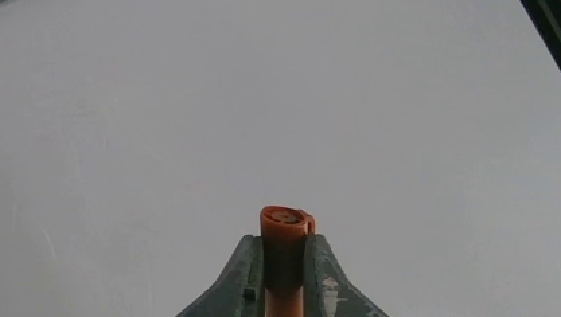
spatial distance the spot at pixel (197, 24) to the spot at pixel (148, 57) (cm):
8.4
sensor-to-spot at pixel (38, 126) distance (cm):
82.5
camera range to the spot at pixel (46, 296) (cm):
78.5
estimated depth of the spot at pixel (380, 108) (cm):
82.7
depth to the spot at pixel (482, 219) (cm):
79.9
estimated depth of the spot at pixel (197, 24) (cm):
84.9
depth at the spot at pixel (148, 57) (cm):
84.1
depth to the spot at pixel (92, 200) (cm):
80.8
